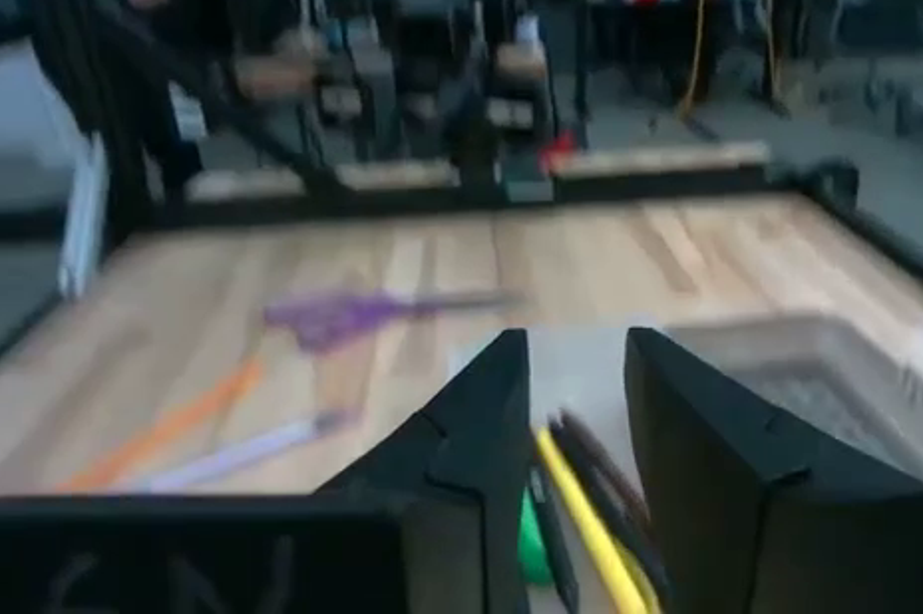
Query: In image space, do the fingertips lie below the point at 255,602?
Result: No.
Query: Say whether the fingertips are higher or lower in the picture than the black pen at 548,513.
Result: In the picture, the fingertips appear higher than the black pen at 548,513.
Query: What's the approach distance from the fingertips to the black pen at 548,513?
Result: 0.162 metres along the approach axis.
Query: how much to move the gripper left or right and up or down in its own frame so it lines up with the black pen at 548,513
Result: You'd move 0.004 metres left and 0.179 metres down.
